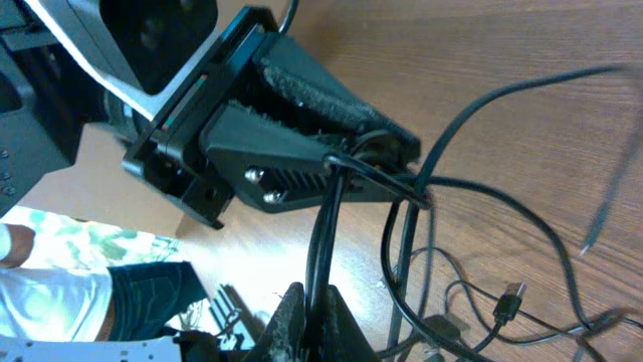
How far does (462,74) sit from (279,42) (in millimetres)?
379

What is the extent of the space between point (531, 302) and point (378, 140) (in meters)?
0.291

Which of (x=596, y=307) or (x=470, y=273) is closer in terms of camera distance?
(x=596, y=307)

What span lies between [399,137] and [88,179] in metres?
0.864

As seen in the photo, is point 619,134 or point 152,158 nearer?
point 152,158

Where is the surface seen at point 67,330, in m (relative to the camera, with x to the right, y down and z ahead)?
(-0.631, 0.377, 0.812)

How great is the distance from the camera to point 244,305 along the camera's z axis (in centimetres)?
61.3

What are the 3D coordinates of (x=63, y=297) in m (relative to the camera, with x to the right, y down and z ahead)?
(-0.656, 0.301, 0.830)

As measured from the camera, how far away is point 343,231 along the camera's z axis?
50.5 cm

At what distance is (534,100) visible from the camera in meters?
0.369

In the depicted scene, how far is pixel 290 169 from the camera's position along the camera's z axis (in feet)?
0.418

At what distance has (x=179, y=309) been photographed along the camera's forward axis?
3.639ft

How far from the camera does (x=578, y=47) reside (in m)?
0.355

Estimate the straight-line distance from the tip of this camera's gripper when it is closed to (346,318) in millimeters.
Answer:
25

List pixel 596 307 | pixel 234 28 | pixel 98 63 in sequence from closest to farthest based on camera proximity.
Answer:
pixel 98 63, pixel 234 28, pixel 596 307

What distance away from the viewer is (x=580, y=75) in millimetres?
345

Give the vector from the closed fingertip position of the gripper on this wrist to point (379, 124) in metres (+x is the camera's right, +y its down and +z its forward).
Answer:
(0.024, -0.057, 0.035)

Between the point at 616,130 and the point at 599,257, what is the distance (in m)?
0.124

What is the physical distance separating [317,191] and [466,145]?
1.075 feet

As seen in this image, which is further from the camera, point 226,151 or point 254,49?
point 254,49

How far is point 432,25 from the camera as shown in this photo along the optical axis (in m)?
0.513

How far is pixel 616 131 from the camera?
30.9 cm

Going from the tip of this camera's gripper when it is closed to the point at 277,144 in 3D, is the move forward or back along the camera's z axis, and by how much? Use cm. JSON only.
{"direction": "forward", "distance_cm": 2.8}

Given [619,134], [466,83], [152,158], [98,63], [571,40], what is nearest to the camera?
[98,63]

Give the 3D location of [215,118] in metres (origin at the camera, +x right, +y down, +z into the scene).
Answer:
(-0.041, -0.025, 0.129)

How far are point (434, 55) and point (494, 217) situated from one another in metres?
0.266

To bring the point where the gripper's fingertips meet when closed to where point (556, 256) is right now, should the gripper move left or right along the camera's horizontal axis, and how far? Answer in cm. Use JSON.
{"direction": "right", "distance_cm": 22.8}
